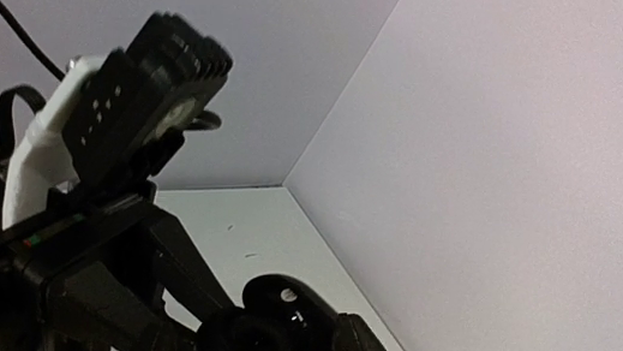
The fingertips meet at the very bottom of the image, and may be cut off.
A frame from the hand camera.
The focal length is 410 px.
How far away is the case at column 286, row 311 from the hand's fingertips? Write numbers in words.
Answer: four centimetres
